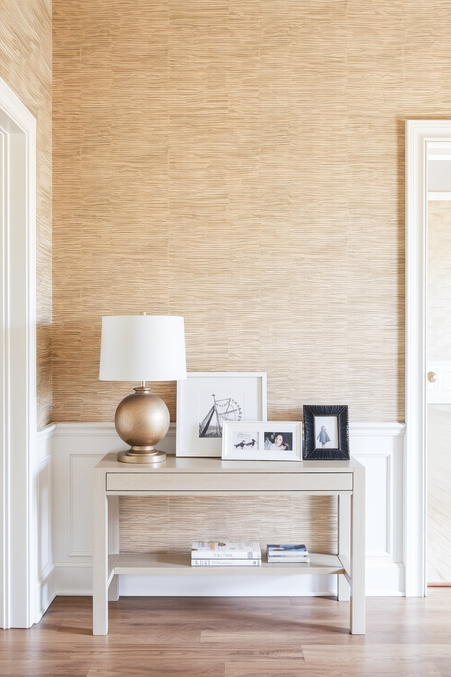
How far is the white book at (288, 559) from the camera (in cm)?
239.6
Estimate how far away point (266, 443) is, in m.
2.396
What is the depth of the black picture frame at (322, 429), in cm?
246.1
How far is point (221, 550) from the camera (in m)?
2.365
